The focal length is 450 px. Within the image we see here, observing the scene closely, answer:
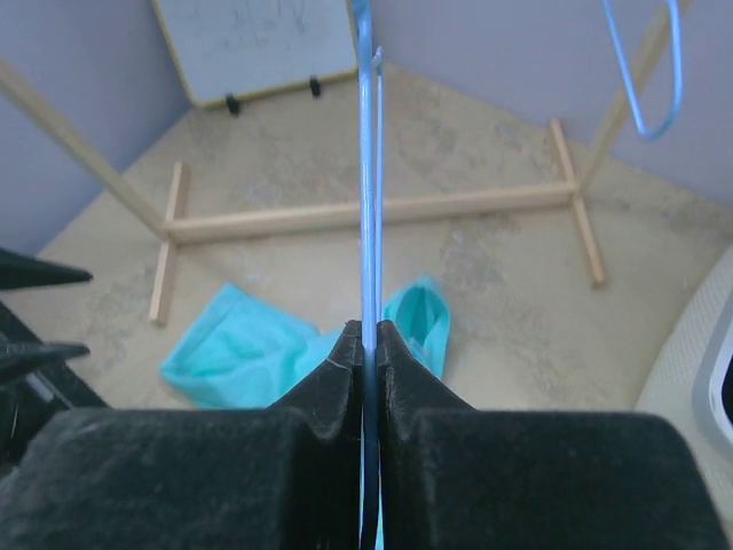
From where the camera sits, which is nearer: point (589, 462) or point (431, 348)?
point (589, 462)

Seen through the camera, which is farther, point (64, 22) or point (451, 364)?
point (64, 22)

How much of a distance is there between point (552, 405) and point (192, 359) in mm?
457

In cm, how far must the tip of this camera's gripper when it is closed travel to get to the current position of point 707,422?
33.1

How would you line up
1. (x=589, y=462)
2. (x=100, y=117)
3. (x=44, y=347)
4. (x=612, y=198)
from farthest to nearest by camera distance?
1. (x=100, y=117)
2. (x=612, y=198)
3. (x=44, y=347)
4. (x=589, y=462)

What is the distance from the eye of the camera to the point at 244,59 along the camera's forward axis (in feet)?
2.437

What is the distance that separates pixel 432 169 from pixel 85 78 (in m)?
0.543

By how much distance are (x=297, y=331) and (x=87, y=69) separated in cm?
51.1

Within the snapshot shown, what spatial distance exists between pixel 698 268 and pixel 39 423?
0.863 metres

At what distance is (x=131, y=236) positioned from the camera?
699mm

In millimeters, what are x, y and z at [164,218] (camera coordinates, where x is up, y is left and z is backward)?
(91, 303, -646)

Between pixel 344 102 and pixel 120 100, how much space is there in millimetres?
367

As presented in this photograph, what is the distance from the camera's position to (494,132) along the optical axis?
710 millimetres

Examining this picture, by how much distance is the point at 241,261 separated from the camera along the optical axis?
658 mm

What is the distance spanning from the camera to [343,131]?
74.2cm

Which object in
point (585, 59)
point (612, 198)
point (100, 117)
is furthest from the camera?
point (100, 117)

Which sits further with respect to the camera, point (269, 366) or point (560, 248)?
point (560, 248)

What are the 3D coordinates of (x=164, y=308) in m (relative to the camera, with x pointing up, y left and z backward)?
(-0.039, 0.295, -0.628)

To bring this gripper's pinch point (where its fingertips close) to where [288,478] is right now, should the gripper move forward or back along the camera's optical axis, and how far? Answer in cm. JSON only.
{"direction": "back", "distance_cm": 11.5}

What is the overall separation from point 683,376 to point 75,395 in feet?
2.350

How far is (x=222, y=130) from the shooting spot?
2.538ft

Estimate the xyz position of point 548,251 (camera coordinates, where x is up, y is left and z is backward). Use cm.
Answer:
(4.0, -23.8, -61.3)

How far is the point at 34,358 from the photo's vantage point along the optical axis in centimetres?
27.1

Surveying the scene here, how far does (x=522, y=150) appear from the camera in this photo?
0.688m

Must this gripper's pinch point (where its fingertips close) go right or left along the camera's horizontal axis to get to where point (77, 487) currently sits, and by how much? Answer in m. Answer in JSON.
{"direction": "left", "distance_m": 0.020}

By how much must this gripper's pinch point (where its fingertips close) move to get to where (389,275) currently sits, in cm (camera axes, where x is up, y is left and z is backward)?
(2.3, -2.3, -47.4)

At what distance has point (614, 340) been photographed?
21.78 inches
